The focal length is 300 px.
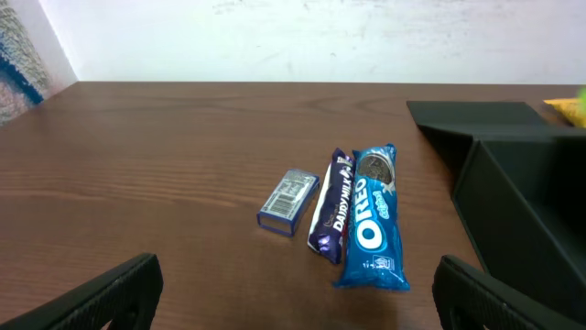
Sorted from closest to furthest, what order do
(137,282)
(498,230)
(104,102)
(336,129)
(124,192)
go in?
(137,282)
(498,230)
(124,192)
(336,129)
(104,102)

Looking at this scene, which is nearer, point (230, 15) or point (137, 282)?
point (137, 282)

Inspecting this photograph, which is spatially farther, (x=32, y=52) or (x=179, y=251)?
(x=32, y=52)

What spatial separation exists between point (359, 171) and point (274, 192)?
0.308 feet

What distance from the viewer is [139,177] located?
0.38 metres

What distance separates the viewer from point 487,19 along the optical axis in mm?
525

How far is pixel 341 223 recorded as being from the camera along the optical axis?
0.28 m

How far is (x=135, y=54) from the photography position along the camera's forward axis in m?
0.63

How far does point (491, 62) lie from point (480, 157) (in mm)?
396

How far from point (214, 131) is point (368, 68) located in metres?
0.33

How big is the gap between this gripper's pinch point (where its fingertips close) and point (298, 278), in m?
0.18

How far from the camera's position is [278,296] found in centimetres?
25.1

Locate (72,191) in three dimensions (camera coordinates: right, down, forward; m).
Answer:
(-0.276, 0.031, 0.365)

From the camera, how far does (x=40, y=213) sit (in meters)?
0.34

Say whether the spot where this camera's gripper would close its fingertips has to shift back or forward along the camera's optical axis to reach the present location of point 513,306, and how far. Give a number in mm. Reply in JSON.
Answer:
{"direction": "back", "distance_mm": 33}

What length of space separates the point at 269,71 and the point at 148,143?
29.2 cm

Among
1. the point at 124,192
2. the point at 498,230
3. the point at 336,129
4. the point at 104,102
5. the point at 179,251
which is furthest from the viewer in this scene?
the point at 104,102

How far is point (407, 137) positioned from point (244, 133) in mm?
246

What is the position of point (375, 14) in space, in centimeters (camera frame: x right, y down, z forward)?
(14.6, -27.6, 53.8)

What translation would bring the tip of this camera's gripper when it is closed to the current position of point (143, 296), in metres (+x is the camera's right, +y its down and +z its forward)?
(-0.044, 0.005, -0.009)

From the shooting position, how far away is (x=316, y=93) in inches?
22.22

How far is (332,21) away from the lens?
553 millimetres

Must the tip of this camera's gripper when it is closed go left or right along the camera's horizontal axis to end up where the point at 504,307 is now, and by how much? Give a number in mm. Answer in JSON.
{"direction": "right", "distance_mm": 46}

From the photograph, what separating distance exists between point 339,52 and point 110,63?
0.50 metres

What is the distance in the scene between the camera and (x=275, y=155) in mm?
410

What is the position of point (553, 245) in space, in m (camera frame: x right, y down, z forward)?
(0.167, 0.051, 0.190)

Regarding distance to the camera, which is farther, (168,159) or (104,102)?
(104,102)
